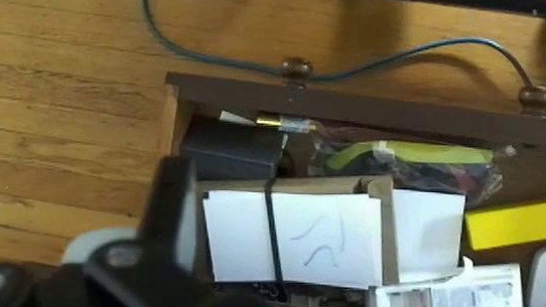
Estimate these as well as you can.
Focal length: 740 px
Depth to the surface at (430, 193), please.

Approximately 23.2 inches

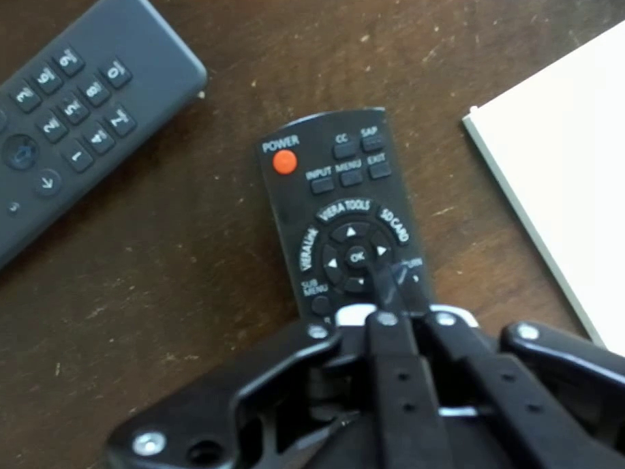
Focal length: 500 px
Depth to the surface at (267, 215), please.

Approximately 7.7 inches

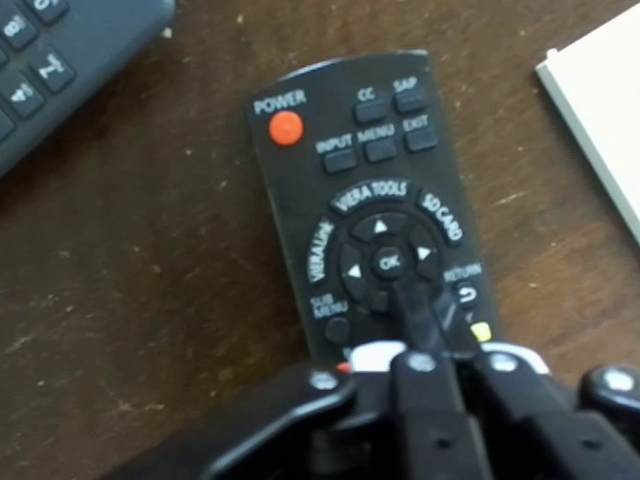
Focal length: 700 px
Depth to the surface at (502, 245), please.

Approximately 8.0 inches

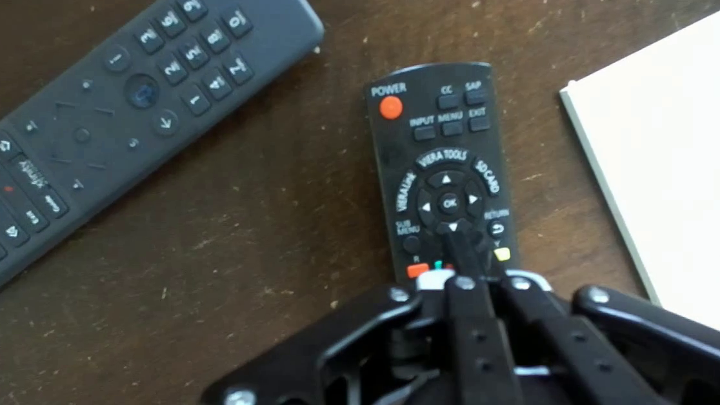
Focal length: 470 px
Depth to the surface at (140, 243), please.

Approximately 7.7 inches

